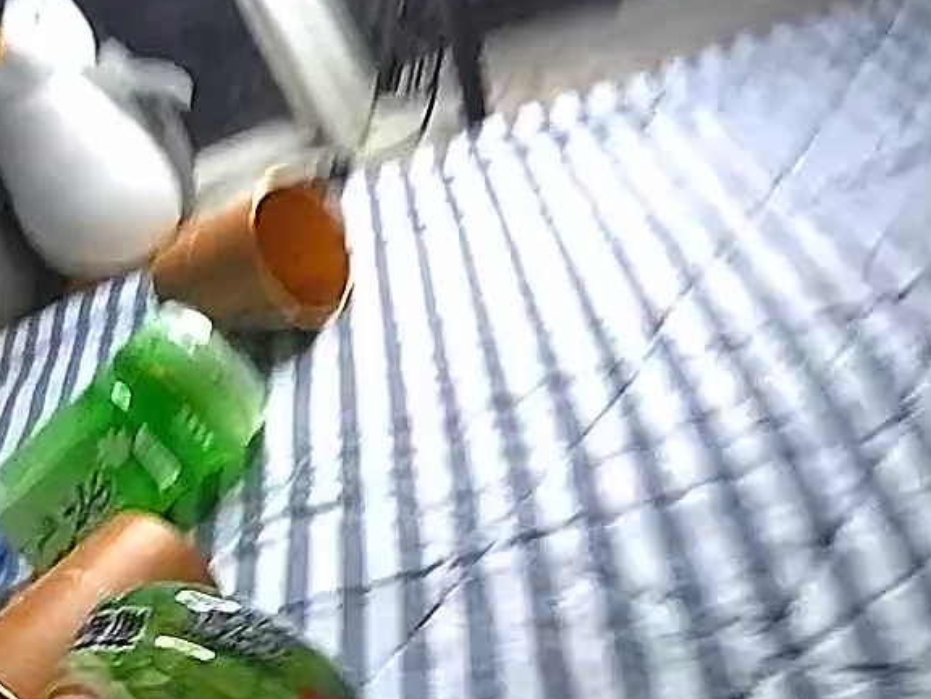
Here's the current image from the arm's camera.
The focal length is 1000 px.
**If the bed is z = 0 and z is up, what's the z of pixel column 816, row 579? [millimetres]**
Its height is 0 mm.

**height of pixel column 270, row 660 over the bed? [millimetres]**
It's 65 mm up.

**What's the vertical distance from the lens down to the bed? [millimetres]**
The camera is at 230 mm.

